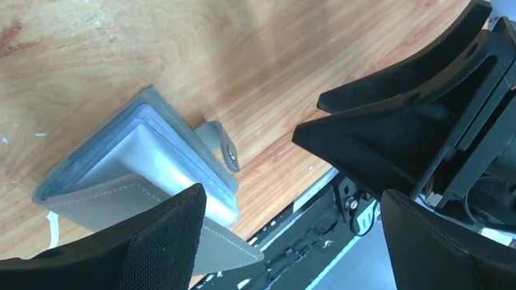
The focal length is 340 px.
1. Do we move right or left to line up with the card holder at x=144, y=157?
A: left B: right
A: left
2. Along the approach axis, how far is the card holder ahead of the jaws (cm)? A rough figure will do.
3 centimetres
